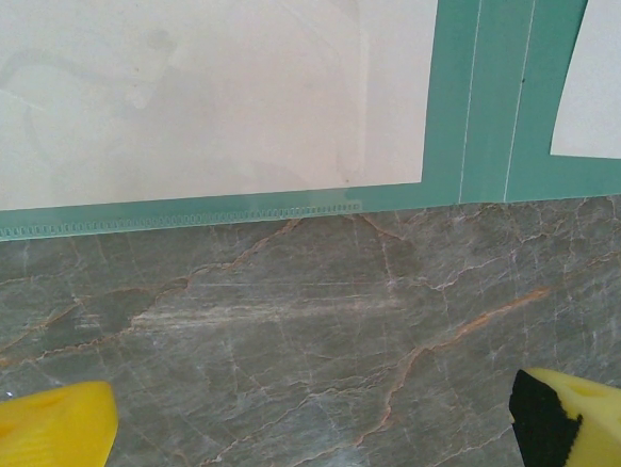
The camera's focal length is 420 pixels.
Depth difference? the point at (578, 274) vs. the point at (167, 340). (Unit: millimeters) Reply in plain English.
=> Something like 55mm.
